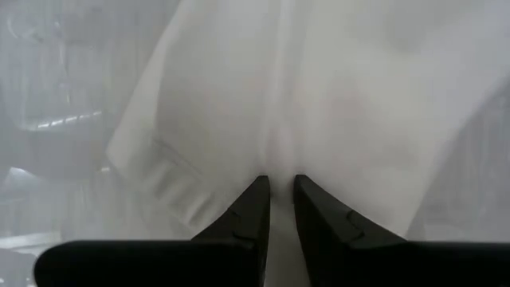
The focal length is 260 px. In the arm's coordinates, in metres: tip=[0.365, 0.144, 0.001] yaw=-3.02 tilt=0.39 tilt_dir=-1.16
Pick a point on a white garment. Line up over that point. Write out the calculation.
White garment: at (278, 156)
Going straight down, the gripper lands at: (282, 188)
Error right in the picture ≈ -0.001 m
Error up in the picture ≈ 0.014 m
Picture right, in the arm's axes = (cos(yaw), sin(yaw)) = (cos(-3.02), sin(-3.02)) = (-0.993, -0.121)
Picture up, in the arm's axes = (-sin(yaw), cos(yaw)) = (0.121, -0.993)
Move = error right × picture right + error up × picture up = -0.001 × (-0.993, -0.121) + 0.014 × (0.121, -0.993) = (0.003, -0.014) m
New position = tip + move = (0.365, 0.144) + (0.003, -0.014) = (0.368, 0.130) m
Distance to move = √(0.003² + (-0.014)²) = 0.014 m
Already lined up (within 0.02 m)? 0.014 < 0.02, so yes
